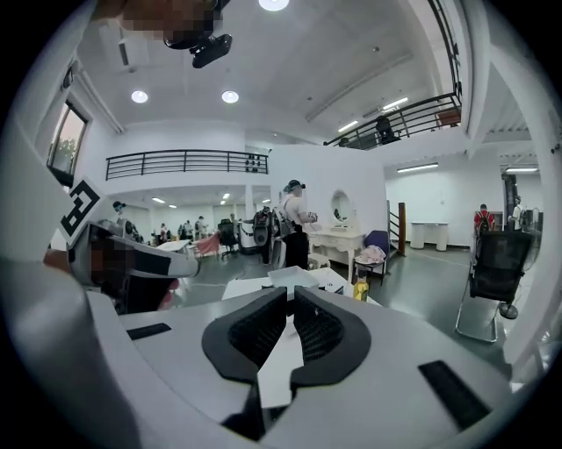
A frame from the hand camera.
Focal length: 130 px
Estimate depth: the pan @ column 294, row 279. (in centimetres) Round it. It's 59 centimetres away.
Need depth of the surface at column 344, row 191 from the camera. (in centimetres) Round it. Maybe 238 centimetres.
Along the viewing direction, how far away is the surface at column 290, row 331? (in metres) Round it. That's 0.39 metres.
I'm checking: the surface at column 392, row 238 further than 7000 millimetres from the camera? No
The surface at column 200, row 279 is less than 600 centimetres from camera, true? Yes
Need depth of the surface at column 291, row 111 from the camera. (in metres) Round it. Roughly 5.52 metres from the viewpoint.
